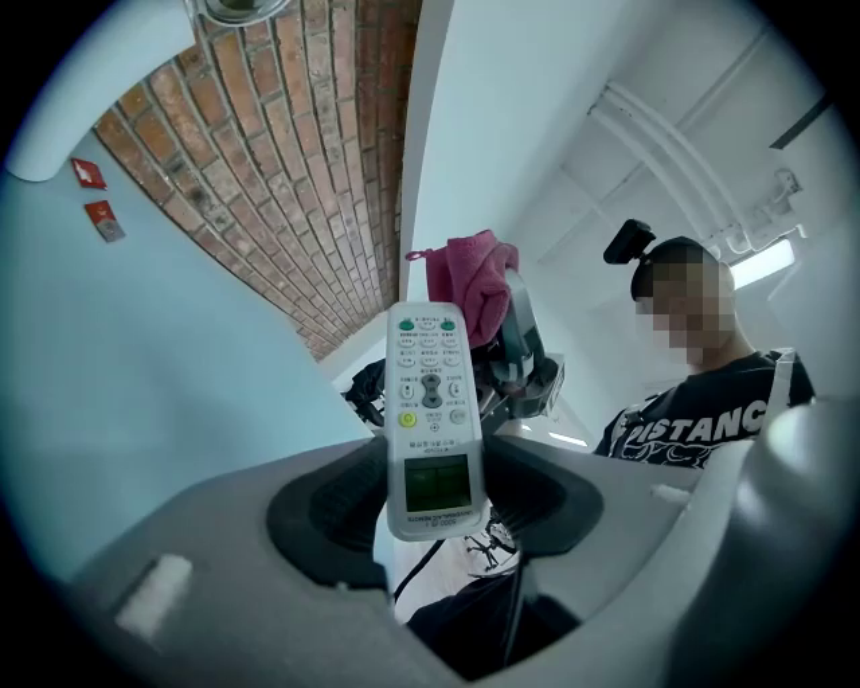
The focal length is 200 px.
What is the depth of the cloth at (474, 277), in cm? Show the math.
Actual size ≈ 6.4 cm
Edges: (455, 238), (499, 326)
Size in pixels = √((499 − 455)² + (326 − 238)²) = 98 px
Distance = focal length × actual size / size in pixels = 200 × 6.4 / 98 = 13.1 cm
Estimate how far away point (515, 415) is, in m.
0.182
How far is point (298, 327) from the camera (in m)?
0.960
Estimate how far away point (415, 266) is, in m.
1.155
